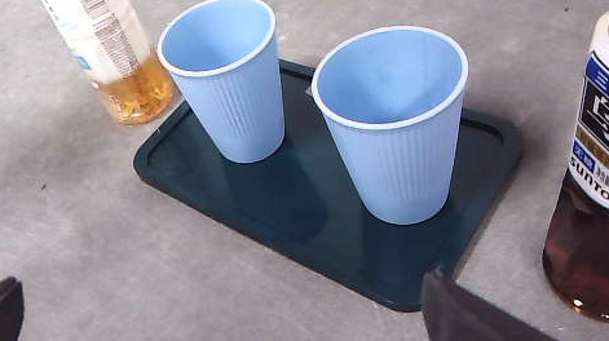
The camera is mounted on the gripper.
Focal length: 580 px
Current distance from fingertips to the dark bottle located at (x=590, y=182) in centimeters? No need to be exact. 20
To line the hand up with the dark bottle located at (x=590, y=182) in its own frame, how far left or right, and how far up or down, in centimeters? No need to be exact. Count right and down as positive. [16, 3]
